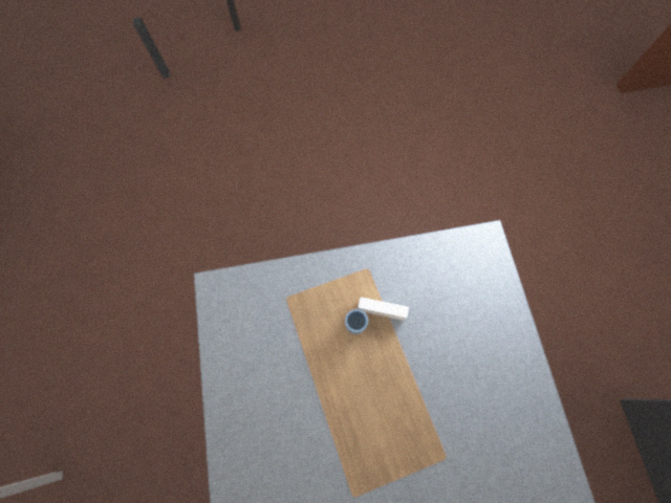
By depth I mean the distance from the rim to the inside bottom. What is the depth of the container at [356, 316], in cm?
6
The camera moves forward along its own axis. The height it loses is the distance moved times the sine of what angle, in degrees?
71
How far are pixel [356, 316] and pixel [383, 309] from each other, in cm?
8
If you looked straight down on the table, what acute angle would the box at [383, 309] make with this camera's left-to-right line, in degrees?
12
